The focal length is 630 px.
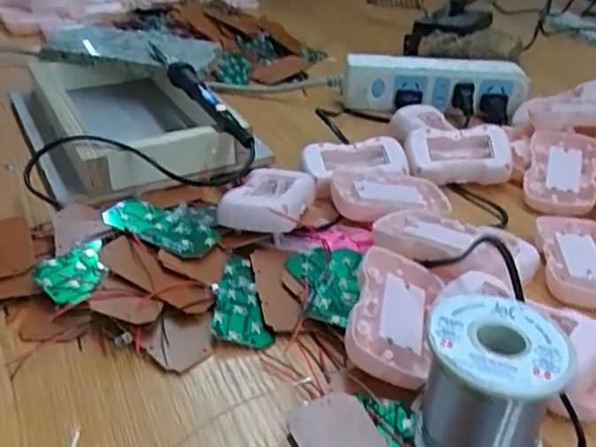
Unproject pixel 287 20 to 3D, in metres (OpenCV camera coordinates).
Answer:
(-0.019, -0.369, 1.142)

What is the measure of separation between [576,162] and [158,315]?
1.213 feet

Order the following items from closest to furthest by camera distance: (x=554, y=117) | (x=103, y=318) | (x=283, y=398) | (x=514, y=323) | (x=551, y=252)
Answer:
(x=514, y=323)
(x=283, y=398)
(x=103, y=318)
(x=551, y=252)
(x=554, y=117)

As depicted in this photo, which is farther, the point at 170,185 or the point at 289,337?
the point at 170,185

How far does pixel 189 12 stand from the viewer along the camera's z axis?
2.870ft

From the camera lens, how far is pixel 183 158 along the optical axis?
1.655 feet

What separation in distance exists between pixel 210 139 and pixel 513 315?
0.293 m

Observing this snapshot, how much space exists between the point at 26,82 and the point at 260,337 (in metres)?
0.497

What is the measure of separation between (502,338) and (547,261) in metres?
0.165

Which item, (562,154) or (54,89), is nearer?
(562,154)

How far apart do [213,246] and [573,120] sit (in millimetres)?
343

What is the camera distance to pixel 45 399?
0.314 metres

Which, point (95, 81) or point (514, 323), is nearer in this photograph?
point (514, 323)

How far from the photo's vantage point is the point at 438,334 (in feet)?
0.905

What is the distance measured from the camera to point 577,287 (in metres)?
0.401

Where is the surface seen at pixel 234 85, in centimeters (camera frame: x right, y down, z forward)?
(-7.4, -16.2, 73.7)

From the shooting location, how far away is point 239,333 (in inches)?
14.08

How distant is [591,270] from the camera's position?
41.0 cm

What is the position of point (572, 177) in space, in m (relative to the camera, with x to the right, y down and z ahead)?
(0.225, -0.038, 0.514)

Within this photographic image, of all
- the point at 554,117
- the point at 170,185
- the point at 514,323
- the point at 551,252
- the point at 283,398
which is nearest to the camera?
the point at 514,323

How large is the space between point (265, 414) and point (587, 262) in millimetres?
246

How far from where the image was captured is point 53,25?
3.177ft

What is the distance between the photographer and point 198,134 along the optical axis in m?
0.500
